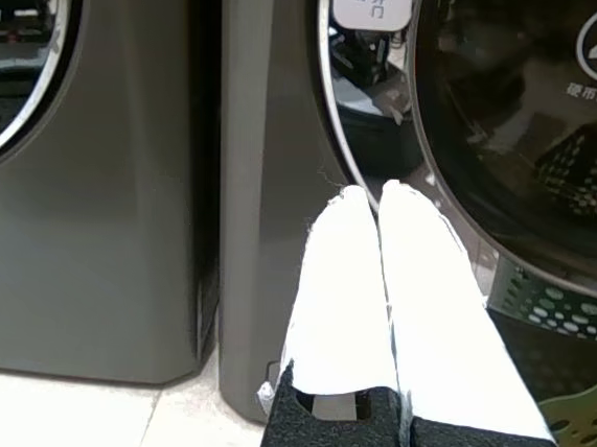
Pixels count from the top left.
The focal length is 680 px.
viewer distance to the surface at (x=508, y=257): 0.533 metres
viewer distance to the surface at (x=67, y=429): 0.796 metres
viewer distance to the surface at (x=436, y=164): 0.491 metres
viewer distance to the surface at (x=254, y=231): 0.600 metres
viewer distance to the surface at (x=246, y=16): 0.471 metres
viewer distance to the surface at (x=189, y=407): 0.829 metres
